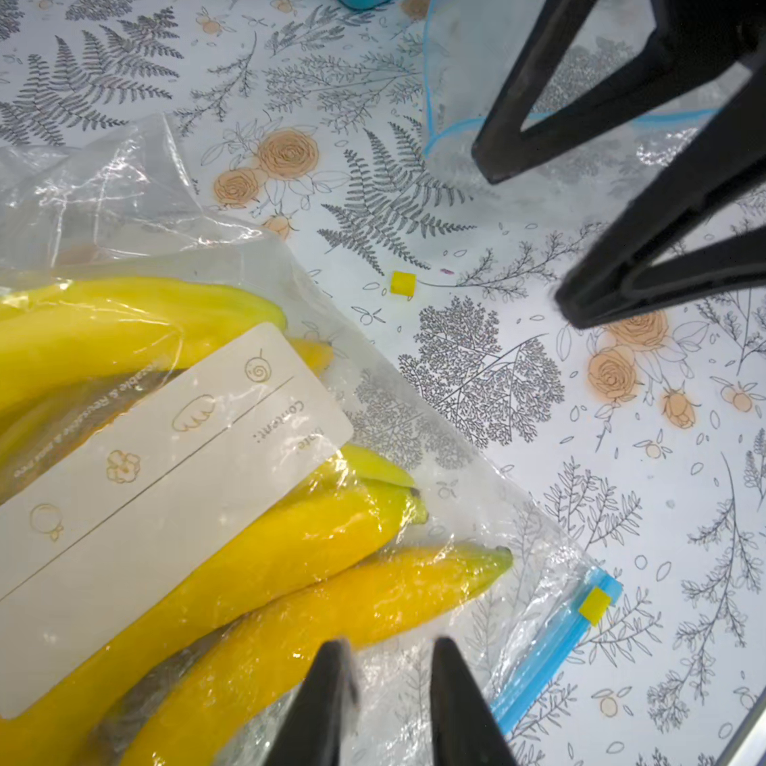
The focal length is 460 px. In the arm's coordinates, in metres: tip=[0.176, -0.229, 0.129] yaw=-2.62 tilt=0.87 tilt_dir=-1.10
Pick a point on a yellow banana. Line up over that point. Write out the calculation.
Yellow banana: pixel (313, 535)
Going straight down, the gripper lands at: (367, 636)
Offset right in the picture ≈ -0.020 m
Offset up in the picture ≈ 0.031 m
Picture right, in the arm's axes = (cos(yaw), sin(yaw)) = (cos(-2.62), sin(-2.62)) = (-0.867, -0.498)
Picture up, in the arm's axes = (-sin(yaw), cos(yaw)) = (0.498, -0.867)
Move = offset right × picture right + offset up × picture up = -0.020 × (-0.867, -0.498) + 0.031 × (0.498, -0.867) = (0.033, -0.017) m
Goal = tip + move = (0.176, -0.229) + (0.033, -0.017) = (0.209, -0.246) m
Distance to move = √(0.033² + (-0.017)²) = 0.037 m
Lined up already (within 0.02 m)? 0.037 ≥ 0.02, so no
